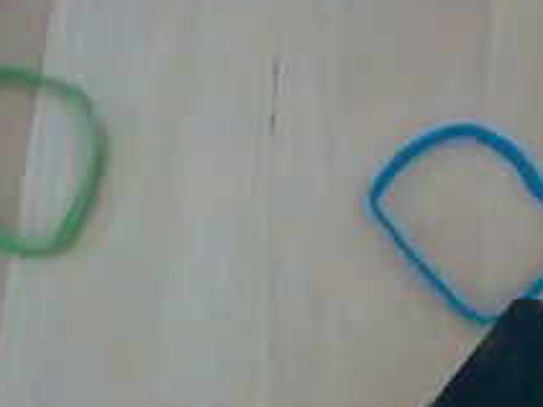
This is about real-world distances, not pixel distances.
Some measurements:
The Euclidean distance from point <88, 83> to point <165, 303> measures 7.4 cm.
Along the camera's viewing axis, point <462, 229> is 24.0 cm out.
Looking through the camera, point <165, 303> is about 25.1 cm away.
